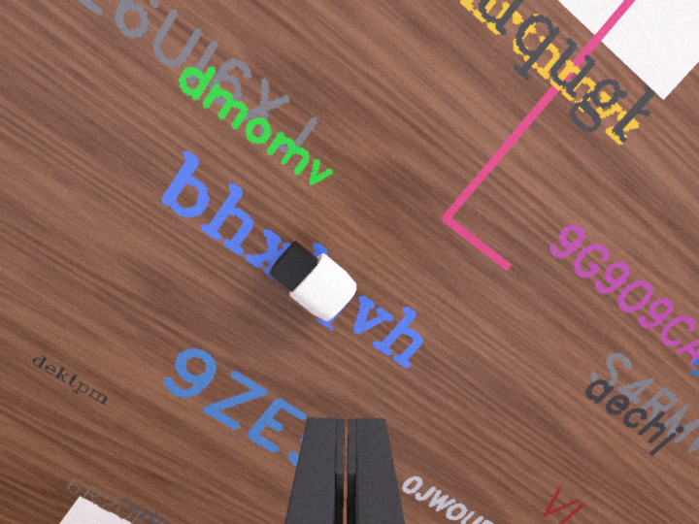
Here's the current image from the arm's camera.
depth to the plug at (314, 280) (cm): 18.5
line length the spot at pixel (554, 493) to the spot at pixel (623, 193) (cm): 14.1
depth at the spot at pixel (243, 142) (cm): 18.3
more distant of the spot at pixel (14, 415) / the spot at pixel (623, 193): spot at pixel (14, 415)
